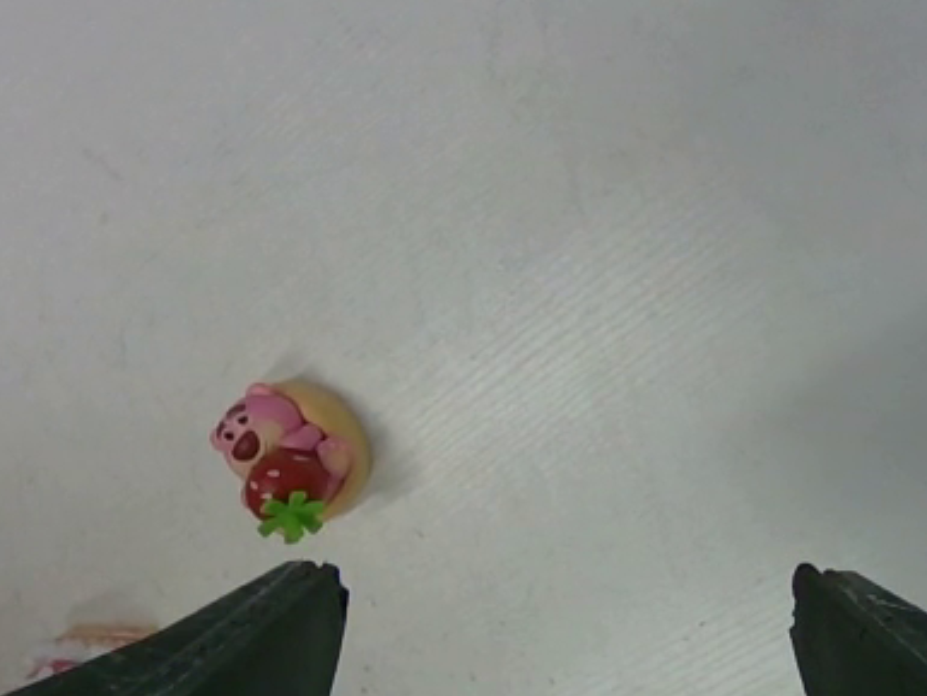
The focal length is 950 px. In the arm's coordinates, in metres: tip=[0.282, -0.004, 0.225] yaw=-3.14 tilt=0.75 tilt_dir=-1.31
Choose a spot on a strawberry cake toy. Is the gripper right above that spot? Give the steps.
Strawberry cake toy: pixel (297, 449)
Going straight down, the gripper lands at: (689, 372)
Gap right in the picture ≈ -0.147 m
Gap up in the picture ≈ -0.031 m
Picture right, in the arm's axes = (cos(yaw), sin(yaw)) = (cos(-3.14), sin(-3.14)) = (-1.000, -0.002)
Picture up, in the arm's axes = (-sin(yaw), cos(yaw)) = (0.002, -1.000)
Move = gap right · picture right + gap up · picture up = -0.147 · (-1.000, -0.002) + (-0.031) · (0.002, -1.000) = (0.147, 0.031) m
New position = tip + move = (0.282, -0.004) + (0.147, 0.031) = (0.429, 0.027) m
Length of the move = √(0.147² + 0.031²) = 0.150 m
Lined up (within 0.02 m)? 0.150 ≥ 0.02, so no
